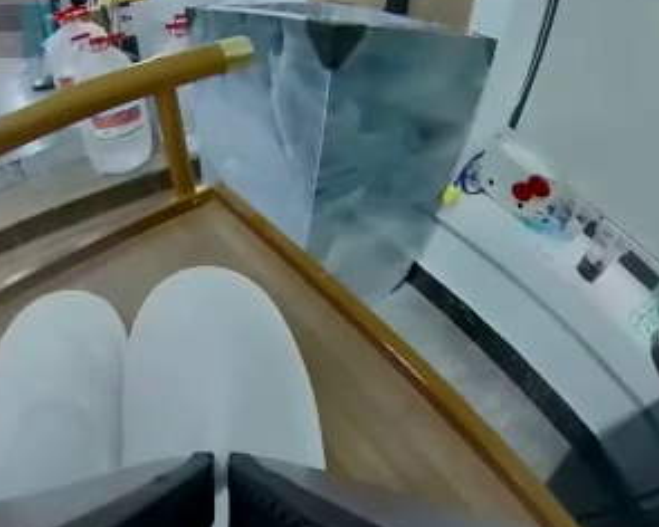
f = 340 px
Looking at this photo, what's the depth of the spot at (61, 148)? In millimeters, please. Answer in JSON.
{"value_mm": 1179}

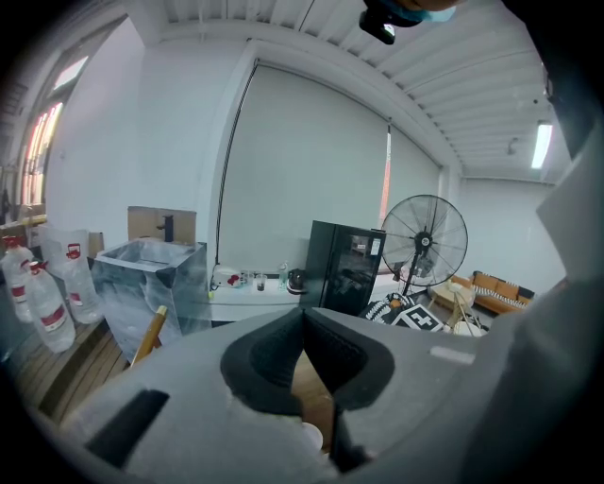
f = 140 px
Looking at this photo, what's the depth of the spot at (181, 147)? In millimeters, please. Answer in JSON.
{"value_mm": 721}

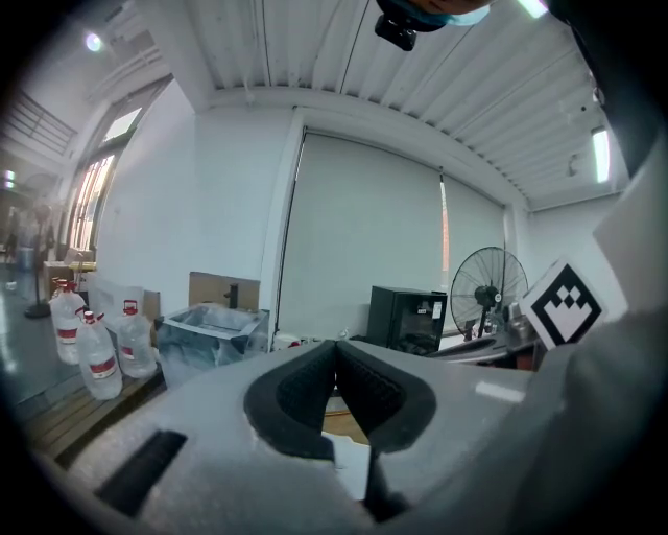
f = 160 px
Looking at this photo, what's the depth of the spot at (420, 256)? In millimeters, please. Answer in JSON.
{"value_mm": 1582}

